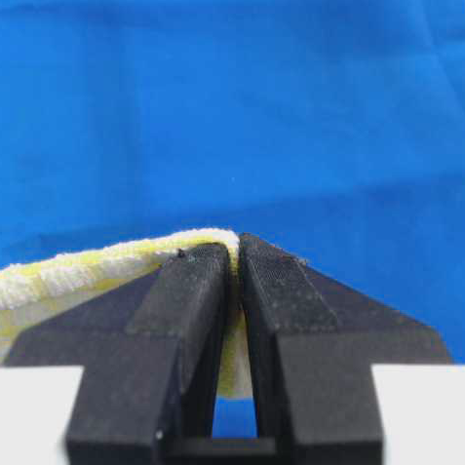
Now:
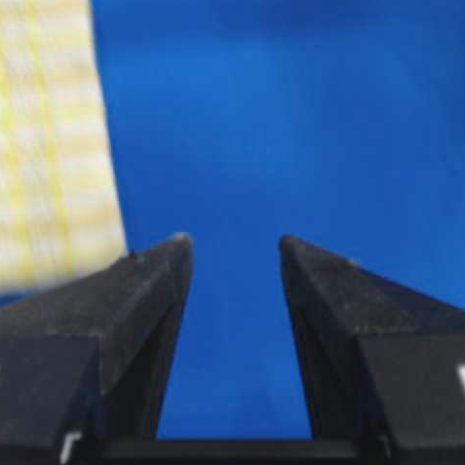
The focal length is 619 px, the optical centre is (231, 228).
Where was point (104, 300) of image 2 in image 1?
on the gripper
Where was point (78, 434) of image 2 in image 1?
on the gripper
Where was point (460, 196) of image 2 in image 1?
out of view
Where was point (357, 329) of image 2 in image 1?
on the gripper
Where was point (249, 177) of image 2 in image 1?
out of view
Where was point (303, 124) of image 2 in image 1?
out of view
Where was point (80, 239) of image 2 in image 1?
out of view
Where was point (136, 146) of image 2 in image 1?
out of view
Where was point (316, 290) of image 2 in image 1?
on the gripper
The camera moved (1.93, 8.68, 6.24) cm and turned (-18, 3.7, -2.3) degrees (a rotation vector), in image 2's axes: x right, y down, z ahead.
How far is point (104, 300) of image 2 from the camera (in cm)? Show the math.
Match in image 1: it moves with the camera, so can't triangulate
Estimated depth ≈ 10.8 cm
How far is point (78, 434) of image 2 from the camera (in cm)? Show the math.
Match in image 1: it moves with the camera, so can't triangulate
Estimated depth ≈ 8.2 cm
